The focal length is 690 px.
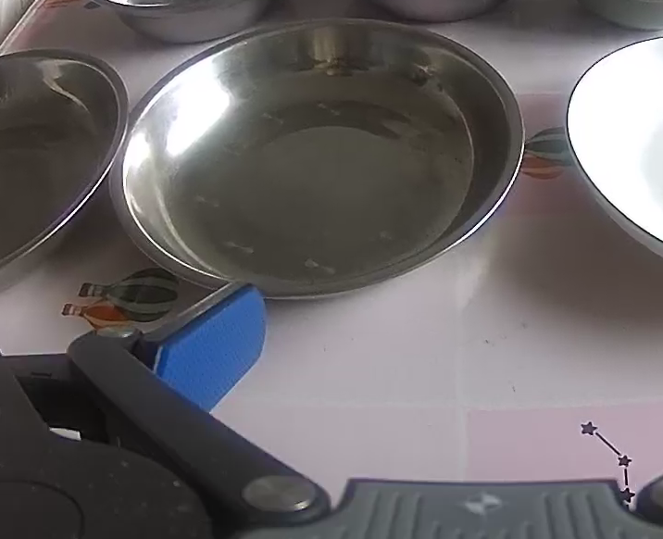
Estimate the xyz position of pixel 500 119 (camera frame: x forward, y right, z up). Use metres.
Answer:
(0.314, 0.079, 0.071)

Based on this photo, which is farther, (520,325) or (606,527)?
(520,325)

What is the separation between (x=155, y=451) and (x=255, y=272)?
0.784ft

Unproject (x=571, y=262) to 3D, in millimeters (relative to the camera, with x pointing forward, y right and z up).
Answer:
(295, 105, 1)

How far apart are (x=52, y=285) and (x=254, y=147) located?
130 millimetres

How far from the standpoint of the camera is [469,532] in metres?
0.057

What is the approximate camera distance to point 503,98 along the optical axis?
318 mm

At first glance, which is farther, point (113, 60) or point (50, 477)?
point (113, 60)

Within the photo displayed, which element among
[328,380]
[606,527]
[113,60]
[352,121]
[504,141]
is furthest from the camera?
[113,60]

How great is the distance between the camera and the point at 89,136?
0.380m

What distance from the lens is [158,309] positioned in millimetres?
307

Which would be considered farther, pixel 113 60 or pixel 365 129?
pixel 113 60

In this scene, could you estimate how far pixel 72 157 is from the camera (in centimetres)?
38.2

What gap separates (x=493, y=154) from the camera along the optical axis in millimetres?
309

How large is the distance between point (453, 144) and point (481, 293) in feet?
0.276

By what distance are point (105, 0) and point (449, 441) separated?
1.147 ft

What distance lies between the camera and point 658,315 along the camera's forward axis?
0.270 meters

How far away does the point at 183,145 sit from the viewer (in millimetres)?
359

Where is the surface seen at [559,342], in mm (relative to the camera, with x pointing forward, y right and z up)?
(270, 91, -31)

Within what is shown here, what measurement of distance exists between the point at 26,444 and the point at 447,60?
324 mm

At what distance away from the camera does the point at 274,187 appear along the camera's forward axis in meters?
0.346

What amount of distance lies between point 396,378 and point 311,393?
34mm

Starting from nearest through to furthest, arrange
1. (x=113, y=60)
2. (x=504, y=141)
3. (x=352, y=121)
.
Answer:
(x=504, y=141) < (x=352, y=121) < (x=113, y=60)
